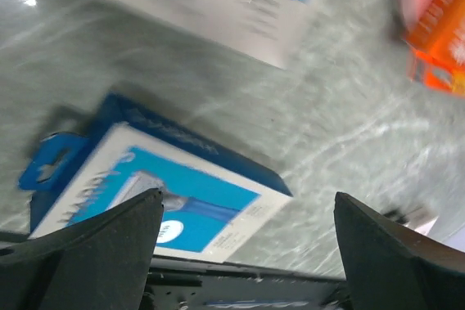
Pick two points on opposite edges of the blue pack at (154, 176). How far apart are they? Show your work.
True size ≈ 21.3 cm
Endpoints: (33, 159), (290, 196)
Apparent size = √((290 - 33)² + (196 - 159)²) = 260 px
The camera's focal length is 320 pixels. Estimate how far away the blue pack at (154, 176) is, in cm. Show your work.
Depth = focal length · true size / apparent size = 320 · 21.3 / 260 = 26.2 cm
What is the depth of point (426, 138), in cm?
44.5
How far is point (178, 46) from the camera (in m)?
0.21
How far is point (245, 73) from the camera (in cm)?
24.6
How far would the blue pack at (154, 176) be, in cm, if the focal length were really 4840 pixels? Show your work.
Depth = focal length · true size / apparent size = 4840 · 21.3 / 260 = 396.5 cm
